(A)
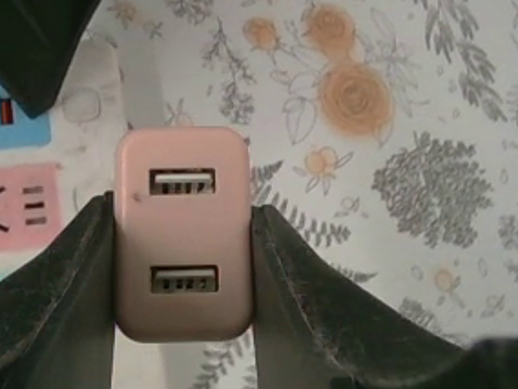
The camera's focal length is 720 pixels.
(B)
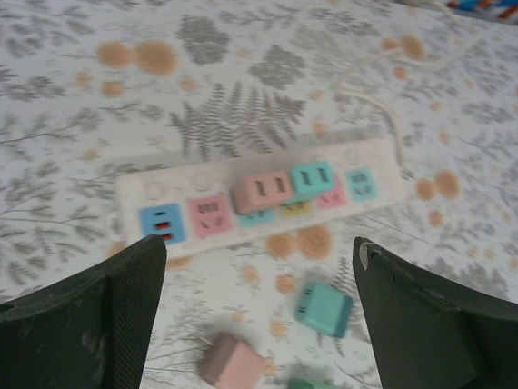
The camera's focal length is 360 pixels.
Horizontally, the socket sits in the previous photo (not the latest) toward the left.
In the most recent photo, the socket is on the left.
